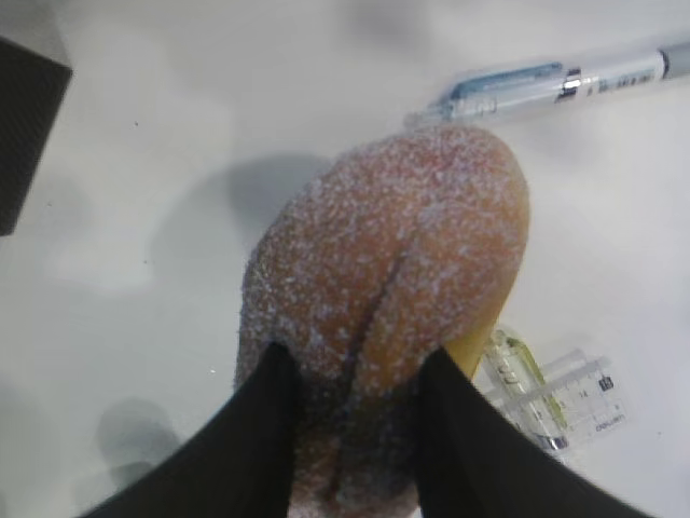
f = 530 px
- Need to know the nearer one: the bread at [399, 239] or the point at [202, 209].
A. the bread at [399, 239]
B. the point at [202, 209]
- A
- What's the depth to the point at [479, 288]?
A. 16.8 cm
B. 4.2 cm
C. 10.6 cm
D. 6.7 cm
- C
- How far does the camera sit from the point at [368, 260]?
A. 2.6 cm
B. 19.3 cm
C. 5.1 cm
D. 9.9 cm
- D
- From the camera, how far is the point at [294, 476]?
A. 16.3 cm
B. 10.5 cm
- B
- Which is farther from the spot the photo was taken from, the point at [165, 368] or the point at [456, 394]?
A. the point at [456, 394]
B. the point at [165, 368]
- B
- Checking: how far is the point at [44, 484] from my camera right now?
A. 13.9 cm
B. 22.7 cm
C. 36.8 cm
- B
